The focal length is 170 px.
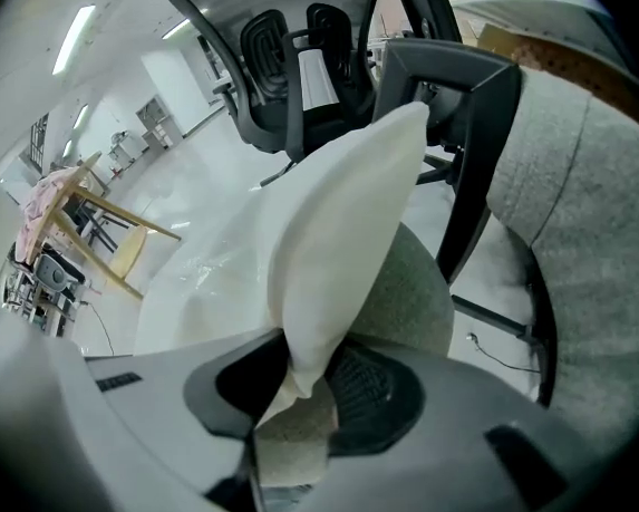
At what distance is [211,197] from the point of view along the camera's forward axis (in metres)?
1.11

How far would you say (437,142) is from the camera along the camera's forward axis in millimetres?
462

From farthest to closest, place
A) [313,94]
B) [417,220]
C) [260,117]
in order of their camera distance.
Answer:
[417,220], [260,117], [313,94]

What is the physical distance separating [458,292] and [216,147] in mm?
2628

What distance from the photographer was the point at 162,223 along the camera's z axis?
1111mm

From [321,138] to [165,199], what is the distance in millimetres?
1884

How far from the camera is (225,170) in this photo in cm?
127.9

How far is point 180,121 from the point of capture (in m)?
2.52

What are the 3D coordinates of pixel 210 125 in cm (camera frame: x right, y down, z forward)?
(-236.6, -289.5, 268.3)

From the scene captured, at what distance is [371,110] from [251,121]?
38.5 cm

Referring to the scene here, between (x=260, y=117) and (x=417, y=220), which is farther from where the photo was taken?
(x=417, y=220)

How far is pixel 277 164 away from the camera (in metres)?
1.14

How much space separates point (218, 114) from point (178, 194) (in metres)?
4.08

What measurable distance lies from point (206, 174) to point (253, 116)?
136.4cm

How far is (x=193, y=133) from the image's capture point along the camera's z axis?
2842 millimetres

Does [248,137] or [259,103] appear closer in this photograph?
[259,103]

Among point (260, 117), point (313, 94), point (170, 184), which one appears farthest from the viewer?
point (170, 184)

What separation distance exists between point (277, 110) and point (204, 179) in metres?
1.35

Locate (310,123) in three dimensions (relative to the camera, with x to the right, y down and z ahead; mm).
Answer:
(-21, -402, 428)

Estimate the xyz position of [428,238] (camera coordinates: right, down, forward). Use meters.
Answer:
(0.473, -0.074, 0.664)

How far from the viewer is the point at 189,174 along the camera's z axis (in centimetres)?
147.7

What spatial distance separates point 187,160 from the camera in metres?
1.78
